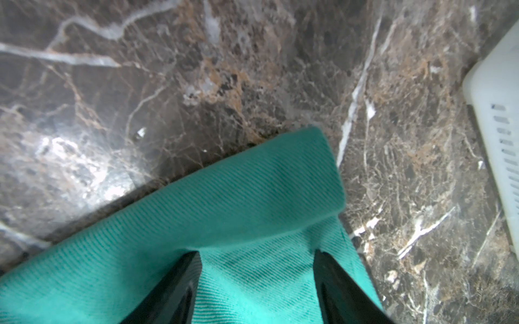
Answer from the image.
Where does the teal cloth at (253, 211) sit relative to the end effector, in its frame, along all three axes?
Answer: 0.1cm to the left, 2.8cm up, 0.4cm forward
